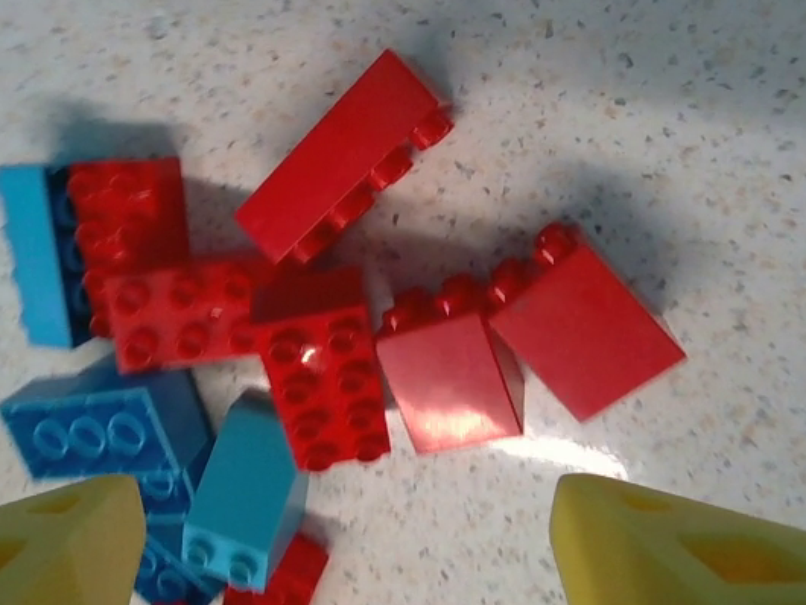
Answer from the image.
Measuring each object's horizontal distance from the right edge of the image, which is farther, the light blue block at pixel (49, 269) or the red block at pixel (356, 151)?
the light blue block
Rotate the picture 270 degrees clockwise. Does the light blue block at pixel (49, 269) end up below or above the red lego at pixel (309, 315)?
below
